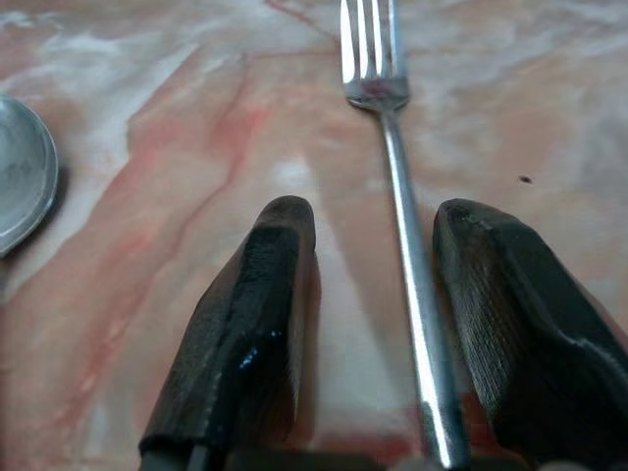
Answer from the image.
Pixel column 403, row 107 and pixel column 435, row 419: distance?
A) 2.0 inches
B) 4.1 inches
B
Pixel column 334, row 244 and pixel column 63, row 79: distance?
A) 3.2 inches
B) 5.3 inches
B
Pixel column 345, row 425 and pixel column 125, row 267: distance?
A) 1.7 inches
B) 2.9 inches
B
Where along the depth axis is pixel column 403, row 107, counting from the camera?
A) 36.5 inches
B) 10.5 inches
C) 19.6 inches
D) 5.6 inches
D
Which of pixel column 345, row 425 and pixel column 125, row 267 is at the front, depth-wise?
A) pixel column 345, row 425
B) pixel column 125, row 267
A
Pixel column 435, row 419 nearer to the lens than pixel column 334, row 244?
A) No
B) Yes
B
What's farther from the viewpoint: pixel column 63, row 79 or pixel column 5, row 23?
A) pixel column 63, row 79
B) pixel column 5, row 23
B
